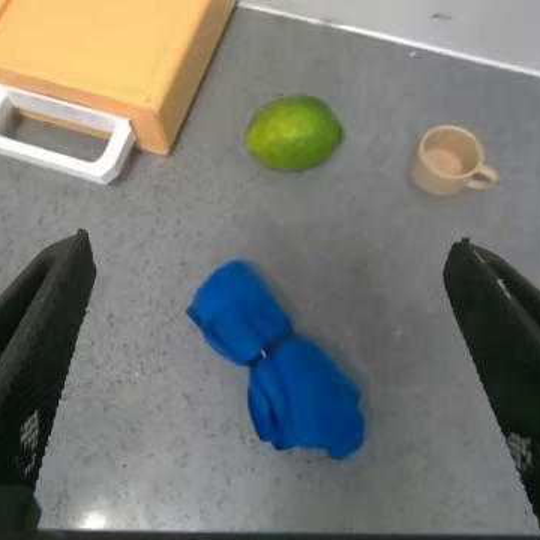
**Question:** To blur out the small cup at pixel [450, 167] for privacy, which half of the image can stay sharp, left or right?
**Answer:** left

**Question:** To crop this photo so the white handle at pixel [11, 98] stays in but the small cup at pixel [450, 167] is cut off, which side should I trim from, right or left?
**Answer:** right

